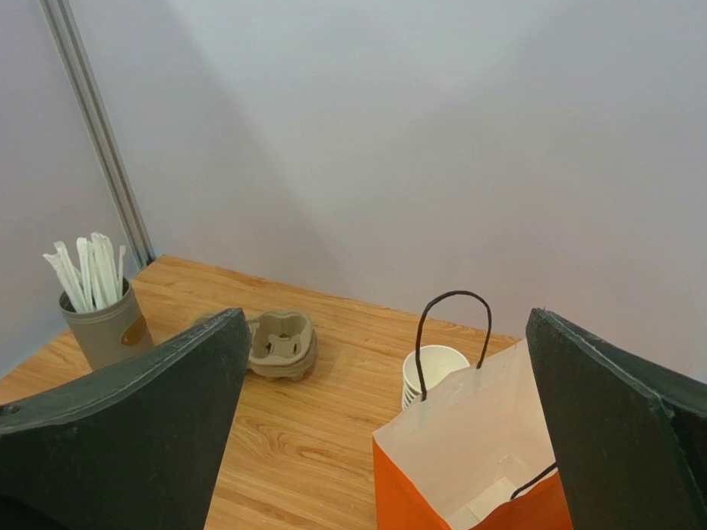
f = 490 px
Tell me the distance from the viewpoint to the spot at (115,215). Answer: It's 1.106 metres away.
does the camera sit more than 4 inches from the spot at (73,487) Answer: No
